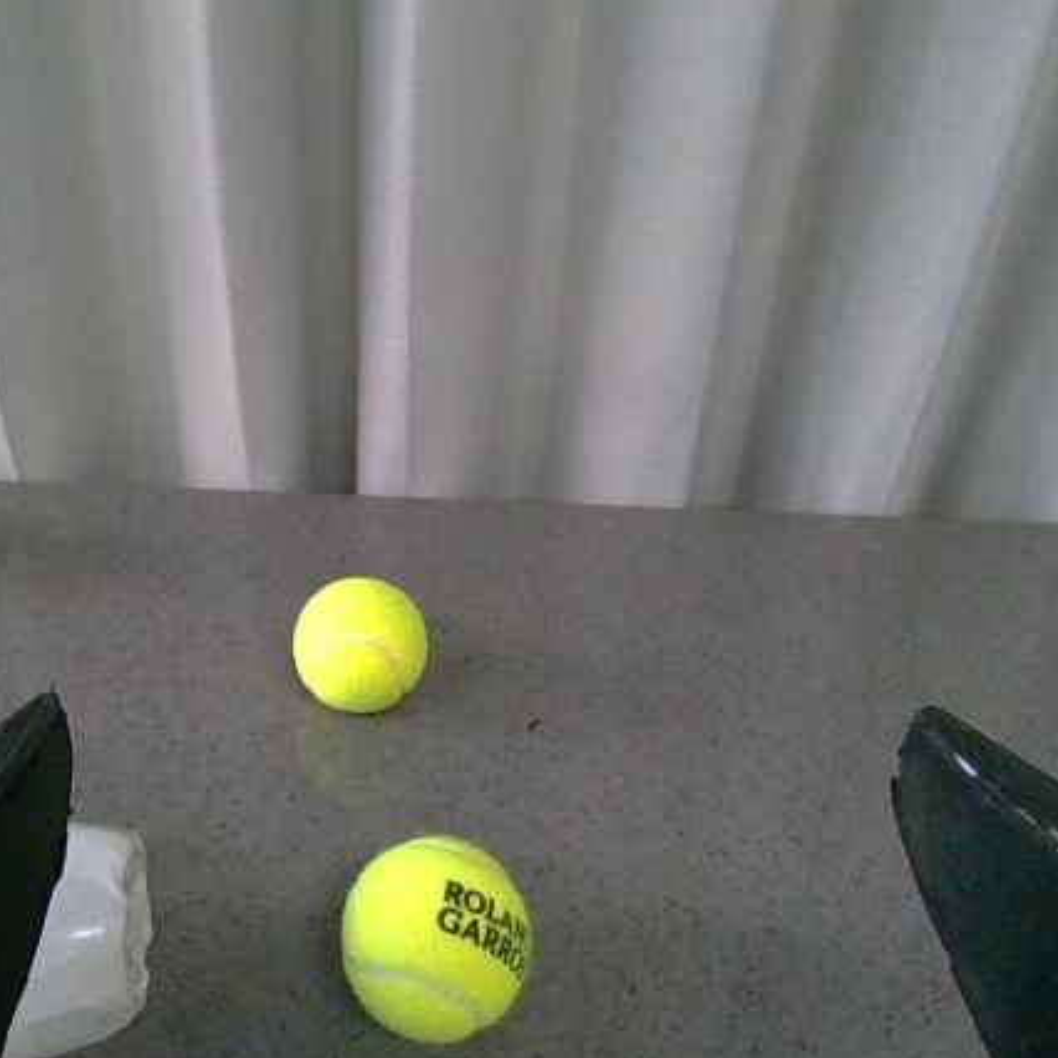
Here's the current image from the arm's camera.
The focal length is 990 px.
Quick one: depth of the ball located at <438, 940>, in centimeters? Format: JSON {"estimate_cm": 33.3}
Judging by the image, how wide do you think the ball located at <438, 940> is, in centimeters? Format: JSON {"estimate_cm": 6.7}
